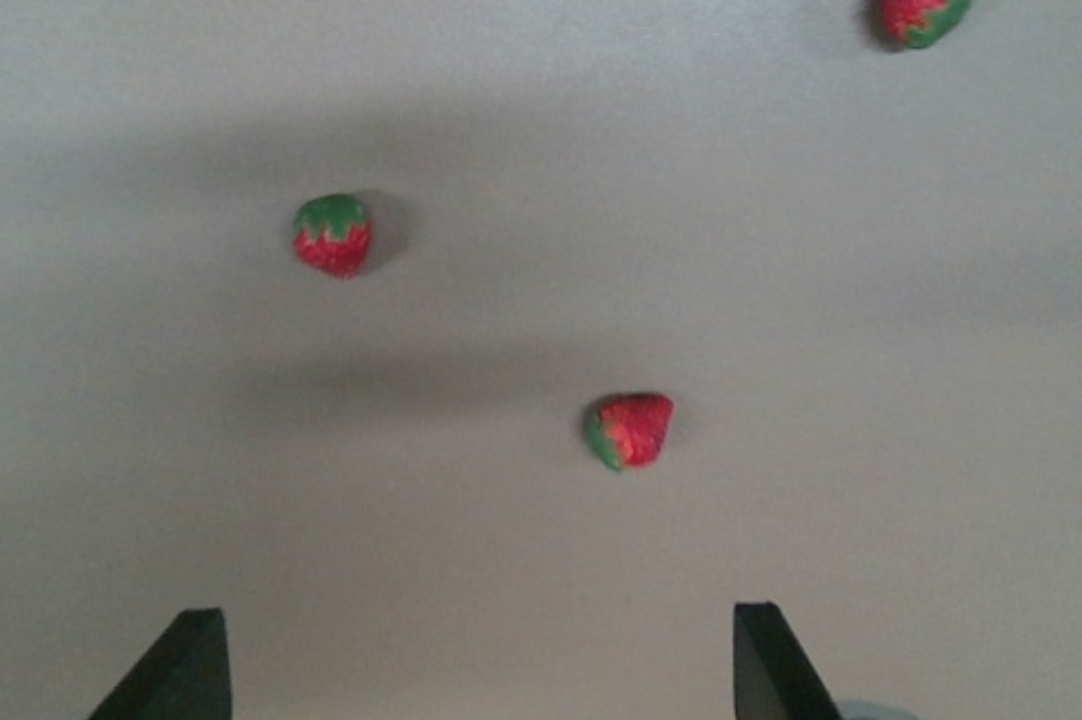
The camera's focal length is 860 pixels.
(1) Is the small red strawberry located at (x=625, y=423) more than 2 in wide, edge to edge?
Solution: no
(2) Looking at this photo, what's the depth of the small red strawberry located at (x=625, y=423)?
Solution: The depth is 36.9 cm.
